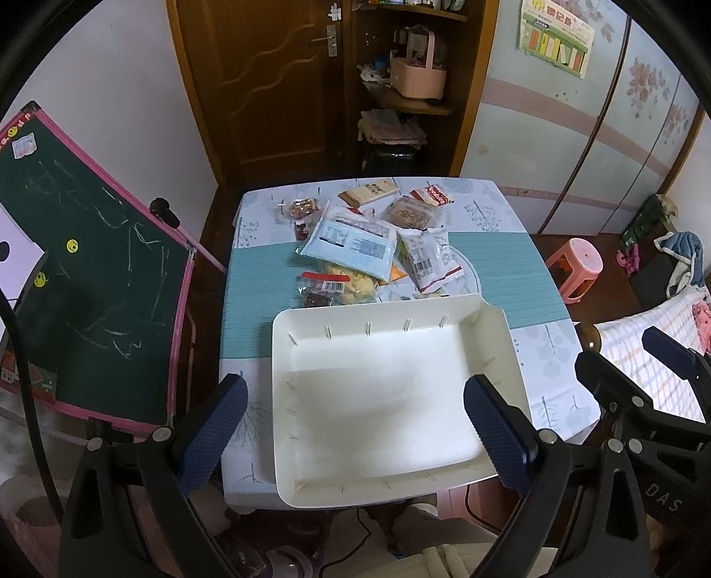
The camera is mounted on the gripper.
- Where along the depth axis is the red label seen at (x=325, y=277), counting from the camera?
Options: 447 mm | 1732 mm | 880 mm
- 447 mm
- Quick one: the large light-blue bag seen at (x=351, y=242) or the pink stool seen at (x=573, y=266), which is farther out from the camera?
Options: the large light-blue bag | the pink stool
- the pink stool
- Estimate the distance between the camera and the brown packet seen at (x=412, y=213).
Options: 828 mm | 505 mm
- 505 mm
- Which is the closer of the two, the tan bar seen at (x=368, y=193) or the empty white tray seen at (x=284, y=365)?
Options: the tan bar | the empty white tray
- the empty white tray
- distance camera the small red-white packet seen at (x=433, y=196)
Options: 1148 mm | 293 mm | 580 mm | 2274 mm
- 580 mm
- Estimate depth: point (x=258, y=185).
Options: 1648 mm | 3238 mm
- 1648 mm
